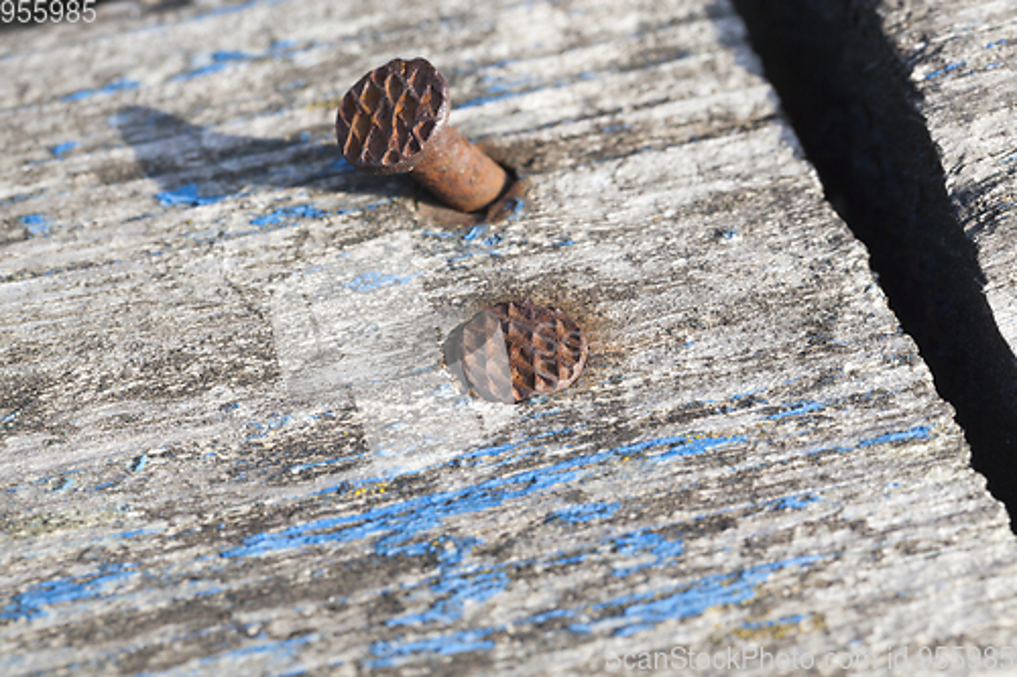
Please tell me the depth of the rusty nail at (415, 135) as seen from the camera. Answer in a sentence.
It's about 6.0 cm away.
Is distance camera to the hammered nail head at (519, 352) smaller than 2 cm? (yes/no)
no
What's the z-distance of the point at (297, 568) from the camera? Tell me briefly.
5.6 cm from the camera.
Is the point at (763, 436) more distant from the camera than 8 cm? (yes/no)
no
